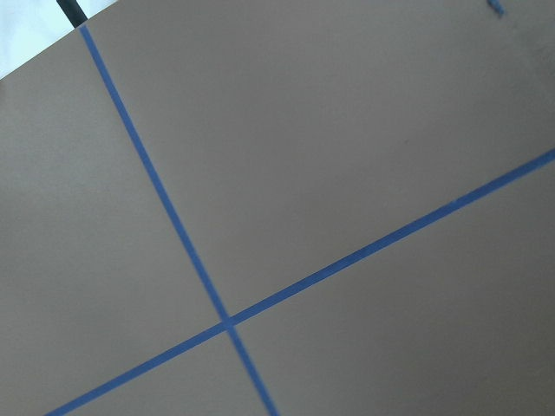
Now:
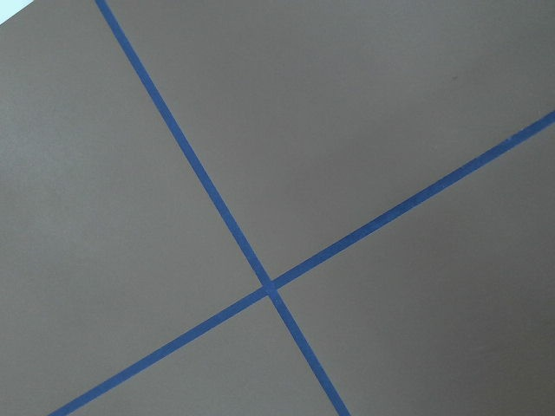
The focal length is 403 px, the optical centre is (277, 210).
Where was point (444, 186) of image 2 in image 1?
[391, 241]
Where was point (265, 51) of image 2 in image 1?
[237, 107]
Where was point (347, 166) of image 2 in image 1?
[303, 217]
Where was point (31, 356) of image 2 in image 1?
[21, 367]
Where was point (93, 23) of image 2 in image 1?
[89, 75]
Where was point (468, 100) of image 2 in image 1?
[418, 163]
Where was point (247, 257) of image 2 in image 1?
[210, 294]
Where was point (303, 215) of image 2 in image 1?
[261, 259]
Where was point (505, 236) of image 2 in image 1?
[445, 292]
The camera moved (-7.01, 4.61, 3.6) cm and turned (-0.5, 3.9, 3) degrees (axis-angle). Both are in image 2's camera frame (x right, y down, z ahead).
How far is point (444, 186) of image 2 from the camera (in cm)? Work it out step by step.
Match in image 1: (391, 241)
Lens distortion: small
Without the rotation = (391, 241) rotated by (0.5, -3.9, -3) degrees = (363, 232)
Parallax in x = 363 − 444 = -81 px
Pixels from centre = 363 − 277 = 86 px
Depth = (focal length × move right − pixels from centre × move ahead) / parallax = (403 × (-7.01) − 86 × 3.6) / (-81) = (-2825.03 − 309.6) / (-81) = -3134.63 / (-81) = 38.7 cm
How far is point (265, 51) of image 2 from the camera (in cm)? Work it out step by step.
Match in image 1: (237, 107)
Lens distortion: small
Without the rotation = (237, 107) rotated by (0.5, -3.9, -3) degrees = (203, 105)
Parallax in x = 203 − 265 = -62 px
Pixels from centre = 203 − 277 = -74 px
Depth = (focal length × move right − pixels from centre × move ahead) / parallax = (403 × (-7.01) − (-74) × 3.6) / (-62) = (-2825.03 − (-266.4)) / (-62) = -2558.63 / (-62) = 41.3 cm
